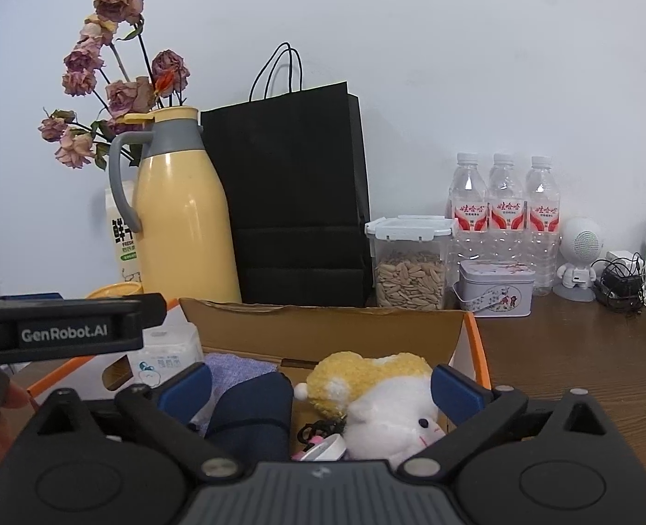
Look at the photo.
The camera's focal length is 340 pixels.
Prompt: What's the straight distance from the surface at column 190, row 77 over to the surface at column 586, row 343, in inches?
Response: approx. 32 in

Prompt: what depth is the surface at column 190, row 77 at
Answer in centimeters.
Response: approx. 59 cm

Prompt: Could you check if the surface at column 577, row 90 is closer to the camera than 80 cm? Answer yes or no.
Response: yes

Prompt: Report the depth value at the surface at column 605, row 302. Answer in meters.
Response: approx. 0.42 m

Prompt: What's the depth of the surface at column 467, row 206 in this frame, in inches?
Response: approx. 19 in

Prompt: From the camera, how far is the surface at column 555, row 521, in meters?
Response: approx. 0.03 m

